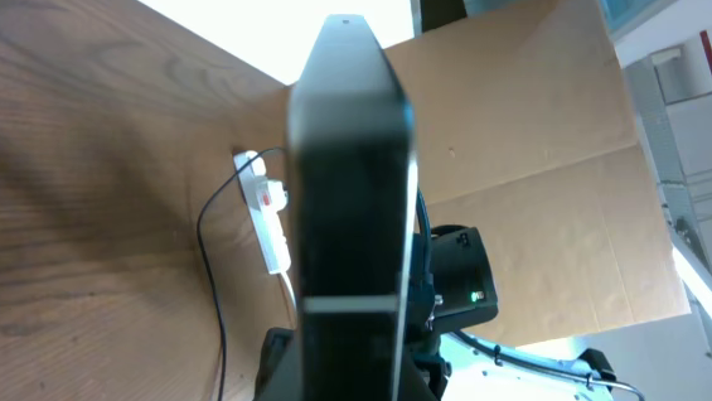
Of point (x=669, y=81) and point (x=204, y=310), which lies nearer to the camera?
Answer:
point (x=204, y=310)
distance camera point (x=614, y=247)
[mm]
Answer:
959
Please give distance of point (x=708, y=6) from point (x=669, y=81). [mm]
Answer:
829
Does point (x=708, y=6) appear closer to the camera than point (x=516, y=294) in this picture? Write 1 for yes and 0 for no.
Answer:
0
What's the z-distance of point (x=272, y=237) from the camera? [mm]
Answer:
682
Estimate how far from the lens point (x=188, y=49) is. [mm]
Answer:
640
